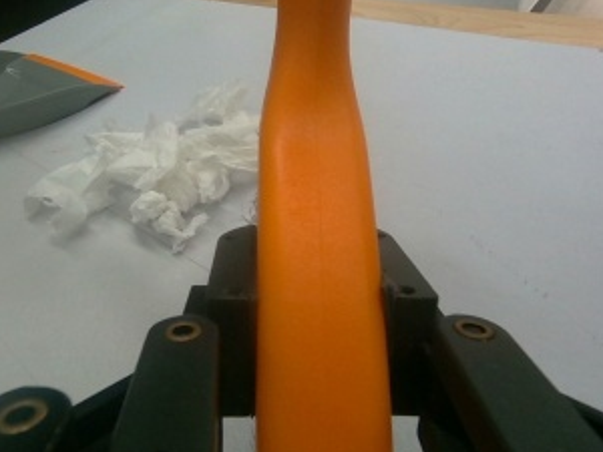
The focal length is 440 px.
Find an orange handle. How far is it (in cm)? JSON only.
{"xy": [324, 392], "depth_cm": 6.9}
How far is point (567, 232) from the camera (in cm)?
20.6
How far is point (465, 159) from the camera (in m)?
0.254
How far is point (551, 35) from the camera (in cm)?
36.4
